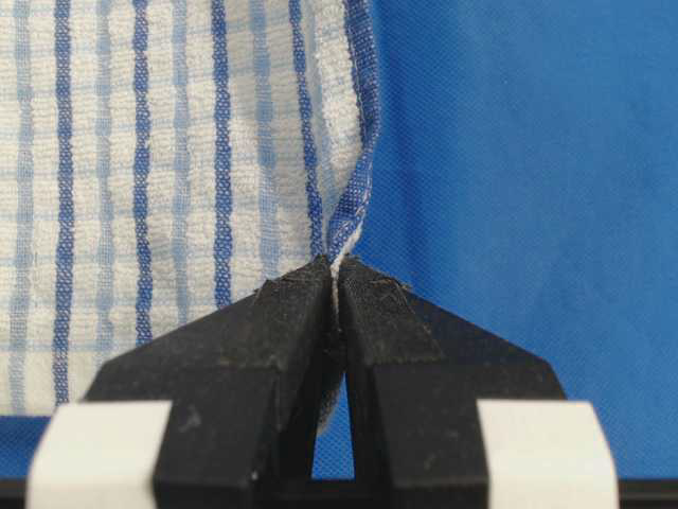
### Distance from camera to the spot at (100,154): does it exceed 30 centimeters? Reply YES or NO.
NO.

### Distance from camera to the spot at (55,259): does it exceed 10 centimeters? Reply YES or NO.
YES.

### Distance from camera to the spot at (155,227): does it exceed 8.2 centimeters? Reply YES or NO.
YES.

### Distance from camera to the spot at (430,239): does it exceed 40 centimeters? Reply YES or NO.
NO.

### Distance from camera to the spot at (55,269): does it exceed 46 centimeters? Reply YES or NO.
NO.

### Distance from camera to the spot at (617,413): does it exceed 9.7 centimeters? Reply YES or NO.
YES.

